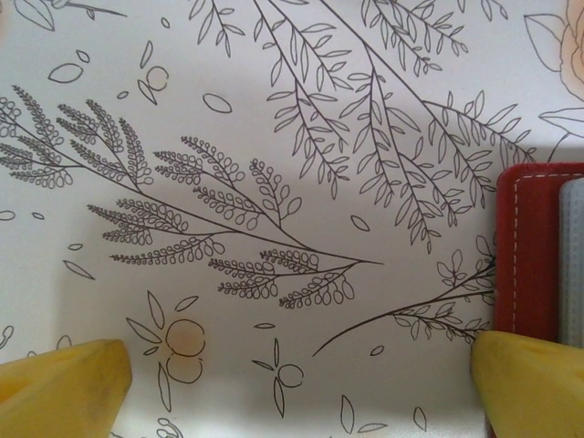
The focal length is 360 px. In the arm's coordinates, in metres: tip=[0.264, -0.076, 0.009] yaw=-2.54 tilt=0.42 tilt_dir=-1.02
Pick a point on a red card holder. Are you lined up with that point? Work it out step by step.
Red card holder: pixel (527, 187)
Spot straight below the gripper: (301, 349)
Gap right in the image: about 0.056 m
Gap up in the image: about 0.041 m
Image right, in the arm's axes = (cos(yaw), sin(yaw)) = (cos(-2.54), sin(-2.54)) = (-0.824, -0.566)
Image up, in the arm's axes = (-sin(yaw), cos(yaw)) = (0.566, -0.824)
Move = gap right * image right + gap up * image up = 0.056 * (-0.824, -0.566) + 0.041 * (0.566, -0.824) = (-0.023, -0.065) m
New position = tip + move = (0.264, -0.076) + (-0.023, -0.065) = (0.241, -0.141) m
Length of the move = sqrt((-0.023)^2 + (-0.065)^2) = 0.069 m
Lined up (within 0.02 m)? 0.069 >= 0.02, so no
